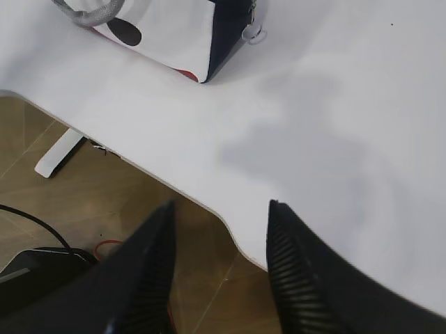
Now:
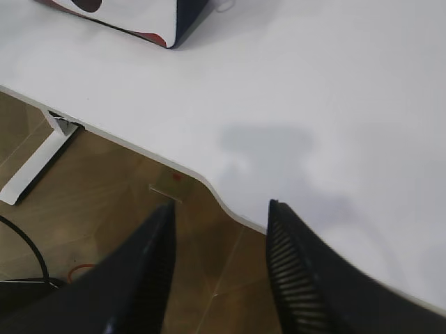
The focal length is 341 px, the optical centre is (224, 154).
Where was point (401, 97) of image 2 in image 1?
[417, 148]
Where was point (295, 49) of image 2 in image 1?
[320, 90]
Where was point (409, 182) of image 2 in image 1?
[410, 238]
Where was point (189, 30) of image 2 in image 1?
[221, 65]
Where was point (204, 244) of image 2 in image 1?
[219, 231]
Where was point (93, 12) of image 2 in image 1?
[133, 45]
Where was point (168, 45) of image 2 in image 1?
[200, 81]
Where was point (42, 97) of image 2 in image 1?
[85, 127]
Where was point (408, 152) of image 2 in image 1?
[414, 207]
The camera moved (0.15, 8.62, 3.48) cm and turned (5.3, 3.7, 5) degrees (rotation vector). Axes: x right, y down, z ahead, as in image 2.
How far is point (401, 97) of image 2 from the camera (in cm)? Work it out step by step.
In image 1: (417, 148)
Lens distortion: small
With the camera's turn undone = (417, 148) rotated by (-5.3, -3.7, -5) degrees = (389, 164)
Shift in y = 164 − 97 = 67 px
Pixels from centre = 164 − 154 = 10 px
Depth = (focal length × move down − pixels from centre × move ahead) ÷ shift = (341 × 8.62 − 10 × 3.48) ÷ 67 = (2939.42 − 34.8) ÷ 67 = 2904.62 ÷ 67 = 43.4 cm
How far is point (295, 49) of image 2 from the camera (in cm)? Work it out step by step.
In image 1: (320, 90)
Lens distortion: small
With the camera's turn undone = (320, 90) rotated by (-5.3, -3.7, -5) degrees = (291, 116)
Shift in y = 116 − 49 = 67 px
Pixels from centre = 116 − 154 = -38 px
Depth = (focal length × move down − pixels from centre × move ahead) ÷ shift = (341 × 8.62 − (-38) × 3.48) ÷ 67 = (2939.42 − (-132.24)) ÷ 67 = 3071.66 ÷ 67 = 45.8 cm
